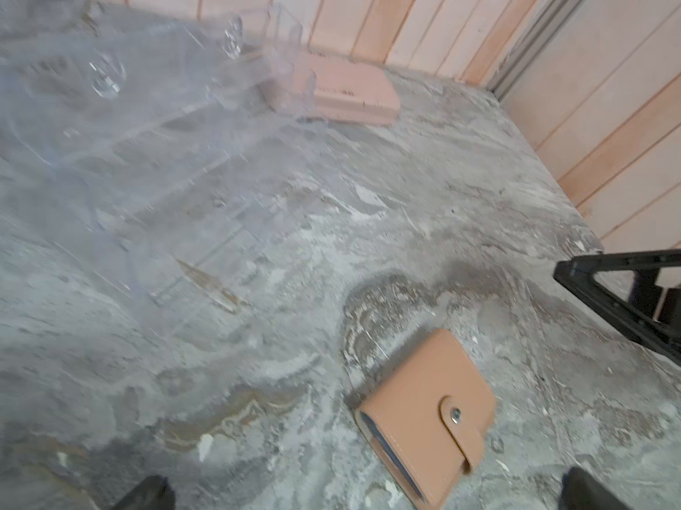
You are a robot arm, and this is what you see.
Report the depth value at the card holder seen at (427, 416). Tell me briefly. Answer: From where the picture was taken, the card holder seen at (427, 416) is about 26.5cm away.
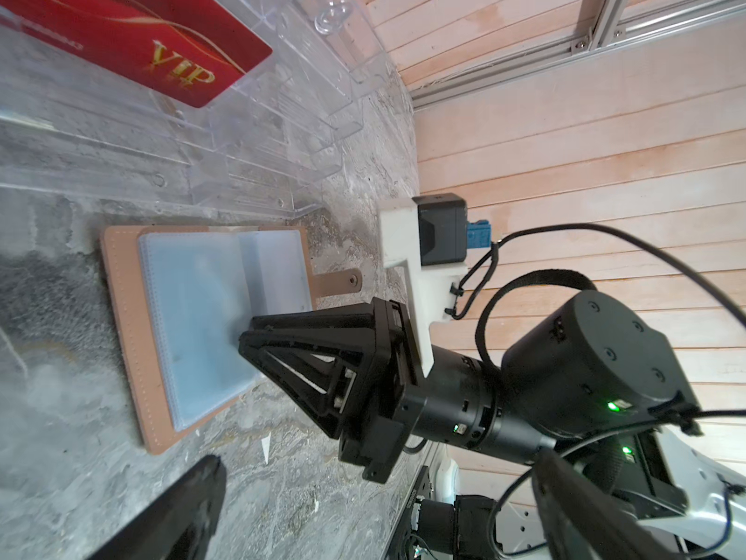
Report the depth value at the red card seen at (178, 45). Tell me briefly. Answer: From where the picture was taken, the red card seen at (178, 45) is about 12.4cm away.
